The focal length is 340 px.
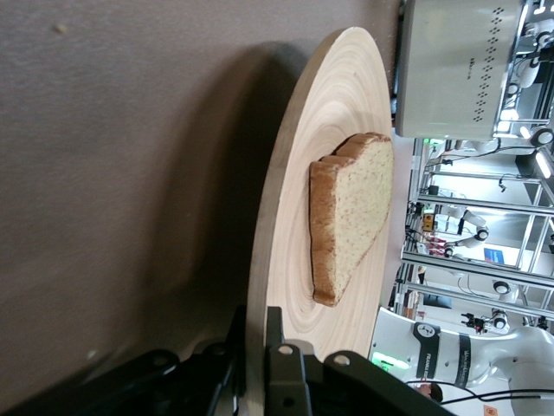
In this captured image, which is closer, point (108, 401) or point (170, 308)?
point (108, 401)

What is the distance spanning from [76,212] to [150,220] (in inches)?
1.11

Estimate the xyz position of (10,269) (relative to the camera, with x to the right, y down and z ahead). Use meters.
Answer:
(-0.067, 0.014, 0.082)

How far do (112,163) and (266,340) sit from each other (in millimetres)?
84

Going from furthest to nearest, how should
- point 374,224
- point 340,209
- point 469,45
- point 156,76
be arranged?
point 469,45
point 374,224
point 340,209
point 156,76

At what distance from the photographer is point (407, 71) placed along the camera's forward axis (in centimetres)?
61.6

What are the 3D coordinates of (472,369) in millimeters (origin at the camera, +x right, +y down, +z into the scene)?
(411, 337, 710)

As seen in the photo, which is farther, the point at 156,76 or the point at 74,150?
the point at 156,76

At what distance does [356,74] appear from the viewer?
0.781ft

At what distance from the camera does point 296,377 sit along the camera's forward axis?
101 millimetres

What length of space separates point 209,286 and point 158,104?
8.6cm

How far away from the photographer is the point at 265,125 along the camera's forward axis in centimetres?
18.9

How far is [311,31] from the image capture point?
23.3 centimetres

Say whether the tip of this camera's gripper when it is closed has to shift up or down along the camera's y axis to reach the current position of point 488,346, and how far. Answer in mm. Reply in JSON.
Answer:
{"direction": "down", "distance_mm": 231}

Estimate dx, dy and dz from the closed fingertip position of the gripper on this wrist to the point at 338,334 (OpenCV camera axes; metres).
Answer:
(0.065, 0.053, 0.149)

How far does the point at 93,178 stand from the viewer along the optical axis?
99mm

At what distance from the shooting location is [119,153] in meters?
0.106

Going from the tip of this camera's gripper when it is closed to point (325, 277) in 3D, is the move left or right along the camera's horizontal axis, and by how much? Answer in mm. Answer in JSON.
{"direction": "right", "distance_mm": 44}

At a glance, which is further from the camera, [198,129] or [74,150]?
[198,129]

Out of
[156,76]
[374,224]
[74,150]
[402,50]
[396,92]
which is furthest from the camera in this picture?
[396,92]

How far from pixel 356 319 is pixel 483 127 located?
0.437 metres

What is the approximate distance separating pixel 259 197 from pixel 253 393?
0.334ft

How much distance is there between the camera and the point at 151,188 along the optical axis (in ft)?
0.393

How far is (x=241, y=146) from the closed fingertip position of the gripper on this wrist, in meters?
0.096

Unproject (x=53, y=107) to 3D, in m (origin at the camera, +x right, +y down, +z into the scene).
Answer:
(-0.059, -0.027, 0.086)

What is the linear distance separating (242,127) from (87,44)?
8.4 centimetres

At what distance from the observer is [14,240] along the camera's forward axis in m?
0.082
